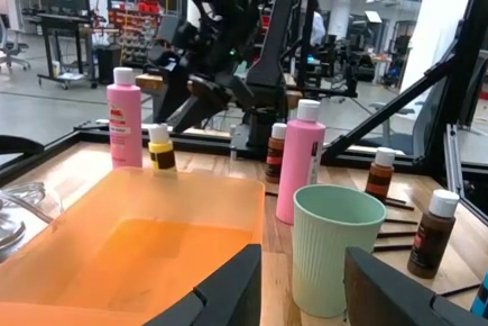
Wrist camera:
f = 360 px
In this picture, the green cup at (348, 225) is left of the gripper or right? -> Right
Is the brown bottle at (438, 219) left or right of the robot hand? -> Right
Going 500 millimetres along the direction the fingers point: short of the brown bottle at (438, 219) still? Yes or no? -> No
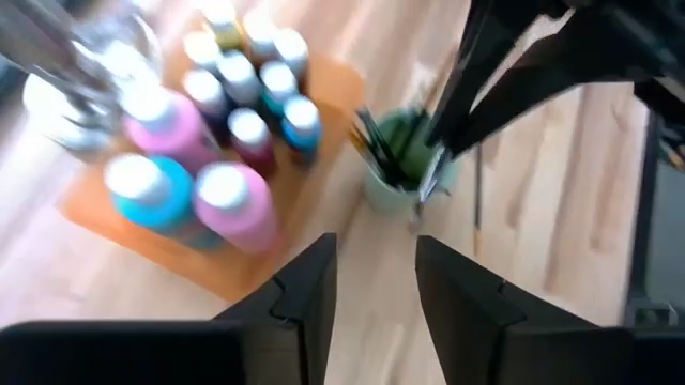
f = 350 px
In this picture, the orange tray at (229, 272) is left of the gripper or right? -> Left
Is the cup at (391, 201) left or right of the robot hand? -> Right
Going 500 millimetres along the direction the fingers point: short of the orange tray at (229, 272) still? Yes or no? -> No
